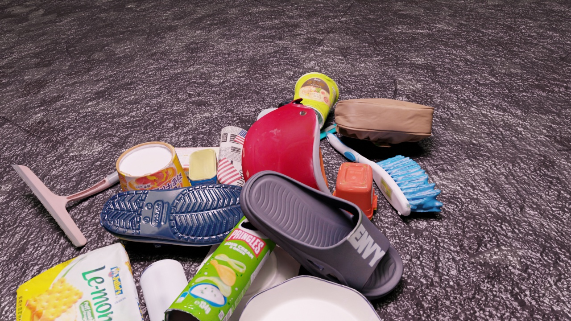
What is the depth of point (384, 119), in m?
0.82
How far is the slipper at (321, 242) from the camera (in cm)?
57.2
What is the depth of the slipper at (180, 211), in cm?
70.8
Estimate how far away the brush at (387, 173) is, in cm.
82.5
